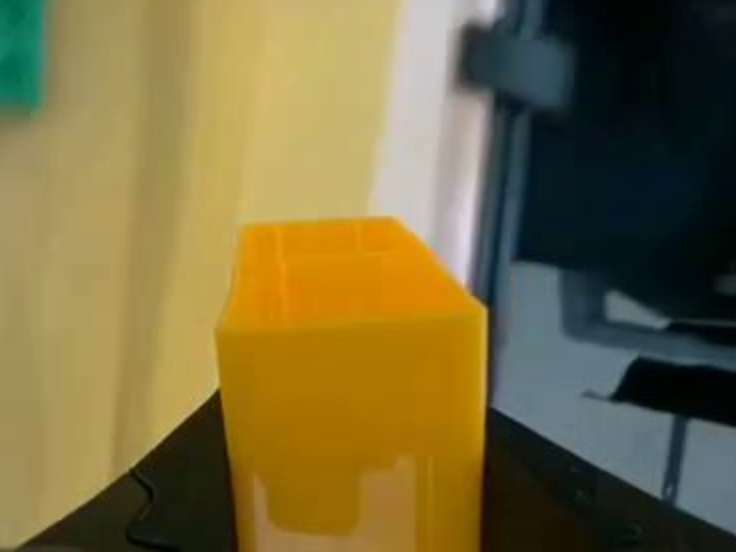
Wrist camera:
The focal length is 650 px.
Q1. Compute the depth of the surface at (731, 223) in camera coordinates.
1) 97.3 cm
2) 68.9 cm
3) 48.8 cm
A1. 2

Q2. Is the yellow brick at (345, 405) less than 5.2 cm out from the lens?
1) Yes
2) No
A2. 2

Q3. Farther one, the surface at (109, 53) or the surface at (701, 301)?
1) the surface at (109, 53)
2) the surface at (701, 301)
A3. 2

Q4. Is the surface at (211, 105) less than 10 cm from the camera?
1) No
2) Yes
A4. 1

